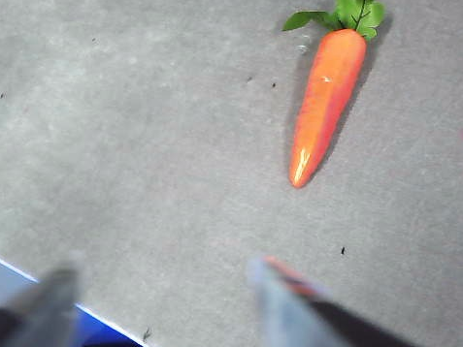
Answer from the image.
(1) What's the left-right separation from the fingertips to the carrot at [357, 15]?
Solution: 16.1 centimeters to the right.
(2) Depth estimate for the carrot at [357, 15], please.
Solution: 37.5 centimeters.
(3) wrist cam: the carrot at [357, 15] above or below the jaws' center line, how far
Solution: 7.0 centimeters up.
